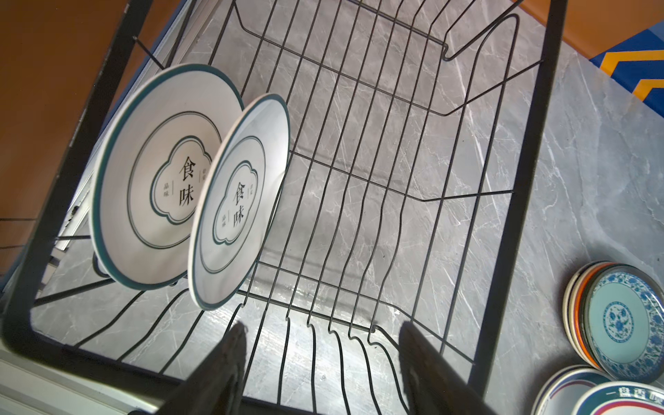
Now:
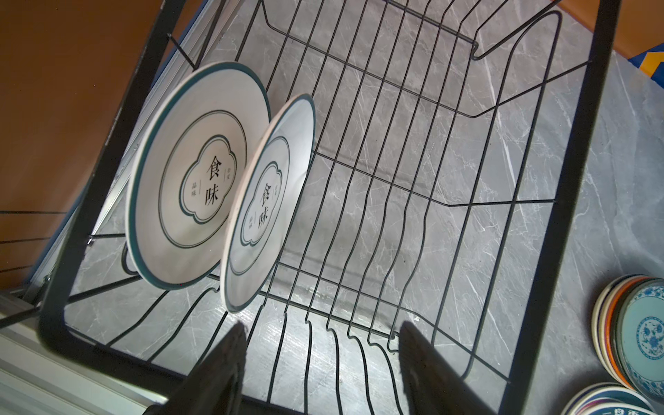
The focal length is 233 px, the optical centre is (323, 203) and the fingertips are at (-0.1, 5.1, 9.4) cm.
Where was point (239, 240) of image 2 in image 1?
[212, 238]
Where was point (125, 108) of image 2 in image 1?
[89, 109]
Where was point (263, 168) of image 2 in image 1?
[233, 167]
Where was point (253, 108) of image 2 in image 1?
[226, 109]
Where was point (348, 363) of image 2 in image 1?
[331, 359]
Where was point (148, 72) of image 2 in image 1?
[113, 74]
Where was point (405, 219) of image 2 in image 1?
[382, 215]
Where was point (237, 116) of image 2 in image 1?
[210, 117]
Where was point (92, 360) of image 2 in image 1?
[58, 361]
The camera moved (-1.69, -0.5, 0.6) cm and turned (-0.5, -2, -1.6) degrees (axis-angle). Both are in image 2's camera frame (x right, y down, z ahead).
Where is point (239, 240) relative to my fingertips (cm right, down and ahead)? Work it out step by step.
In image 1: (212, 238)
Lens distortion: small
Without the rotation = (212, 238) rotated by (0.5, 2, 1.6) degrees = (221, 232)
Disparity in x = 221 - 239 = -18 px
Pixels from centre = 221 - 323 = -102 px
Depth = (focal length * move right - pixels from centre * move ahead) / disparity = (233 * (-1.69) - (-102) * 0.6) / (-18) = (-393.77 - (-61.2)) / (-18) = -332.57 / (-18) = 18.5 cm
Right of the camera: about -6.7 cm
Down from the camera: about 2.7 cm
From the fingertips = (right, down, depth) - fingertips = (-6.7, 2.7, 18.5) - (-0.1, 5.1, 9.4) = (-6.6, -2.4, 9.1) cm
Between the fingers? no
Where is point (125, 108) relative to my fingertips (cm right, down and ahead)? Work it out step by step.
In image 1: (89, 109)
Lens distortion: small
Without the rotation = (89, 109) rotated by (0.5, 2, 1.6) degrees = (107, 104)
Disparity in x = 107 - 125 = -18 px
Pixels from centre = 107 - 323 = -216 px
Depth = (focal length * move right - pixels from centre * move ahead) / disparity = (233 * (-1.69) - (-216) * 0.6) / (-18) = (-393.77 - (-129.6)) / (-18) = -264.17 / (-18) = 14.7 cm
Right of the camera: about -12.5 cm
Down from the camera: about -5.7 cm
From the fingertips = (right, down, depth) - fingertips = (-12.5, -5.7, 14.7) - (-0.1, 5.1, 9.4) = (-12.4, -10.8, 5.3) cm
Between the fingers? no
